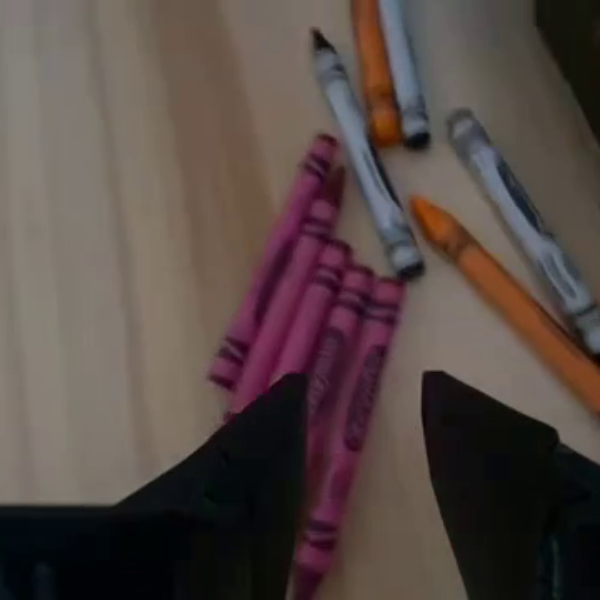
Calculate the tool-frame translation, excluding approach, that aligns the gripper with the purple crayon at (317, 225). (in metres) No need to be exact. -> 0.01 m to the left; 0.02 m up.
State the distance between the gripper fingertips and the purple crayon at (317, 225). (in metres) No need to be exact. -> About 0.07 m.
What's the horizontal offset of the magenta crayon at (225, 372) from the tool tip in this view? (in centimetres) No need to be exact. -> 4 cm to the left.
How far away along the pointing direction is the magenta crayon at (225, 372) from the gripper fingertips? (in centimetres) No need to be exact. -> About 4 cm.
